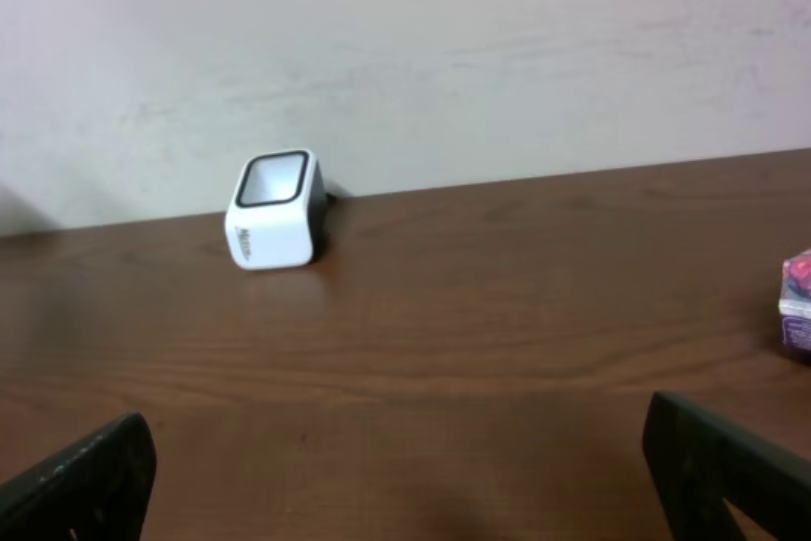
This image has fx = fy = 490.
Along the direction of approach, how far does the scanner at pixel (x=275, y=211) lie ahead of the tips in mm? Format: JSON Answer: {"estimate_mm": 369}
is the scanner at pixel (x=275, y=211) left of the jaws
Format: JSON Answer: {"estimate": true}
